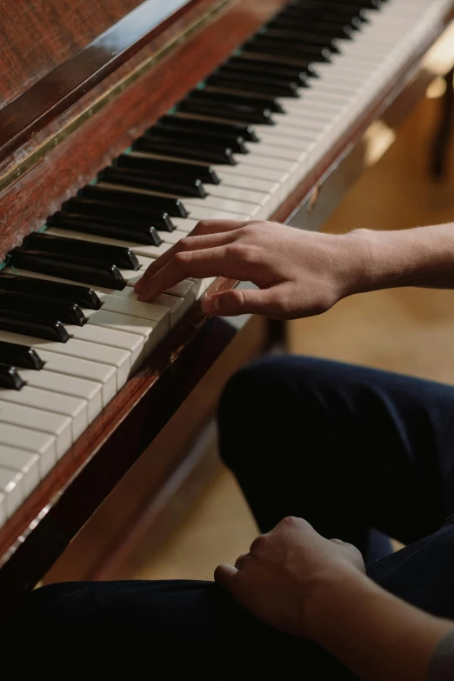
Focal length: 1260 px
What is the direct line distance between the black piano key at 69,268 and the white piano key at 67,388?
Approximately 13.1 centimetres
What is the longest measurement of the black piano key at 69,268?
Approximately 8.3 centimetres
